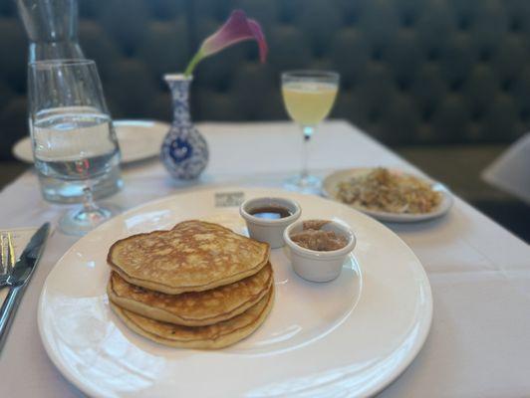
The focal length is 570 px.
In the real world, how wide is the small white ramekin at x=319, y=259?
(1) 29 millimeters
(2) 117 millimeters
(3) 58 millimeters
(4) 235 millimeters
(3)
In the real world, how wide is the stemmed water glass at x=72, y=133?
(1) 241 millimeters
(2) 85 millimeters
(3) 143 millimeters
(2)
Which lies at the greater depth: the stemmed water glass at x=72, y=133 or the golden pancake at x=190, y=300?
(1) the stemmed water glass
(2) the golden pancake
(1)
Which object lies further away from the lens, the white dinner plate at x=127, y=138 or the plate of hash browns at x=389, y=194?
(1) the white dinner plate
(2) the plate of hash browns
(1)
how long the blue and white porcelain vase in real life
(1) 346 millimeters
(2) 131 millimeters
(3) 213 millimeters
(2)
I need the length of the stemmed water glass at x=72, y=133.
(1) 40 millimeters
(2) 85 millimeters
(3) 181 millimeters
(3)
